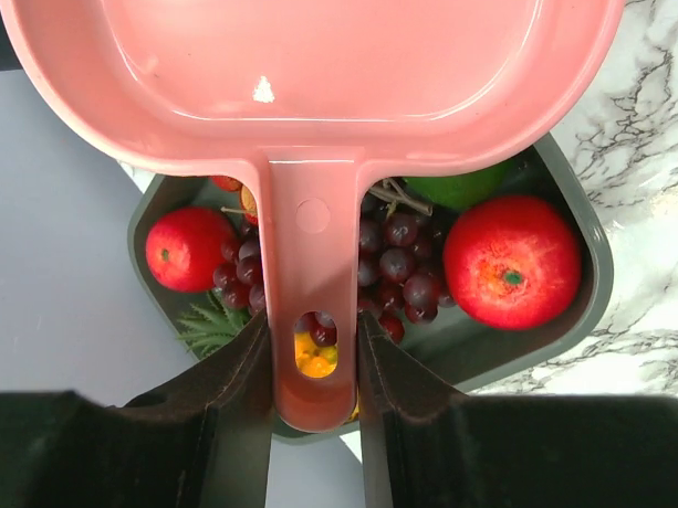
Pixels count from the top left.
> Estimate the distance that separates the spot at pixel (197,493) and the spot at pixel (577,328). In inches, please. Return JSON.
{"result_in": 8.7}
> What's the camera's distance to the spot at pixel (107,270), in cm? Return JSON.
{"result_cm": 42.4}
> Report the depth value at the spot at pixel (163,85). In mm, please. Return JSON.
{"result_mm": 127}
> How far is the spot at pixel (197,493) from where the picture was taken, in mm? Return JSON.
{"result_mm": 62}
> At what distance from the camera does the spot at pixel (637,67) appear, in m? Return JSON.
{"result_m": 0.226}
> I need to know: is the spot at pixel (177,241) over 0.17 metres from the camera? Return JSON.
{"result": true}
